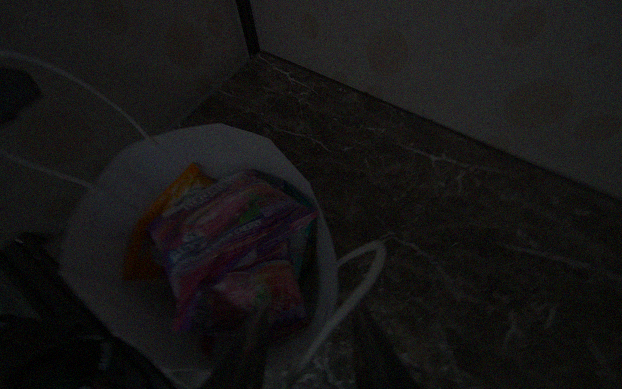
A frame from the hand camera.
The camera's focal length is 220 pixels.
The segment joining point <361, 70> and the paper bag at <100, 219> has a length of 633 mm.
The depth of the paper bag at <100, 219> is 190 mm.
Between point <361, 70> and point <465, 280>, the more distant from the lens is point <361, 70>.
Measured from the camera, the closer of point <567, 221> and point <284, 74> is point <567, 221>.
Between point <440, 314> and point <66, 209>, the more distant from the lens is point <66, 209>.
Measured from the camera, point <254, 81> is 645 mm away.
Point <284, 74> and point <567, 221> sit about 754 mm from each other.
